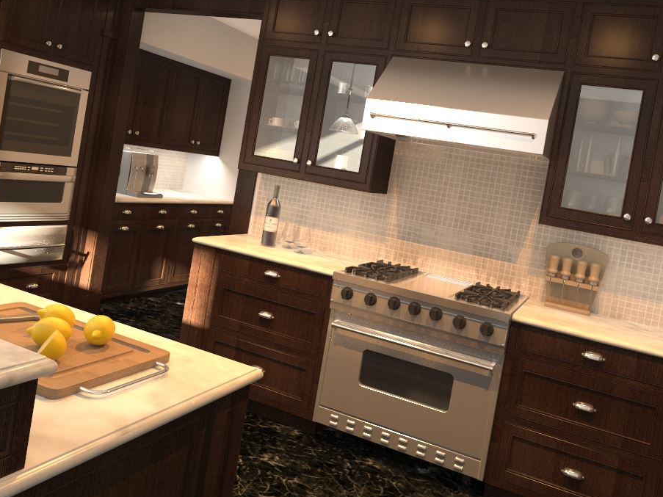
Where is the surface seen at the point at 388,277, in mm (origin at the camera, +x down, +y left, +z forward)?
(148, -290, 3375)

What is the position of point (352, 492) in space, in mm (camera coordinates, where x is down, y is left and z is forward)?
(1108, -93, 3106)

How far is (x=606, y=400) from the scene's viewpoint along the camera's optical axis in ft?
9.83

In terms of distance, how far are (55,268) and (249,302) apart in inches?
73.9

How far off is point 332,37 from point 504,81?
1069 mm

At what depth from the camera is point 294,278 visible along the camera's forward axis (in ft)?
11.8

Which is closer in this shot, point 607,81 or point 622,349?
point 622,349

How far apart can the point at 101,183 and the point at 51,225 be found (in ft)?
1.61

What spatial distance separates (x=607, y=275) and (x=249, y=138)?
2206mm

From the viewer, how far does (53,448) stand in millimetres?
1157

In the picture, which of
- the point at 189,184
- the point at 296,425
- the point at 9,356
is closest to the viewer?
the point at 9,356

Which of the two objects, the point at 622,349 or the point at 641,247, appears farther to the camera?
the point at 641,247

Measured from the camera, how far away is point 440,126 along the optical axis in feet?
10.5

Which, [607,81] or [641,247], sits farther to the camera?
[641,247]

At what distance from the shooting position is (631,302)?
3.47 m

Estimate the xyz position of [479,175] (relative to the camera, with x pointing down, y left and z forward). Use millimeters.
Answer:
(-425, -859, 3742)

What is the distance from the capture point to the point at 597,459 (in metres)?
3.02

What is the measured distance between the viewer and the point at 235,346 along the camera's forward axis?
12.3 ft

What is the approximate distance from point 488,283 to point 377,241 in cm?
70

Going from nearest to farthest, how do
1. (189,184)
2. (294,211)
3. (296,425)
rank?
(296,425)
(294,211)
(189,184)

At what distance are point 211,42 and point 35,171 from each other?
6.99ft

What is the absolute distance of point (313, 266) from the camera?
3524 mm

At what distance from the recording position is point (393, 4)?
358 cm
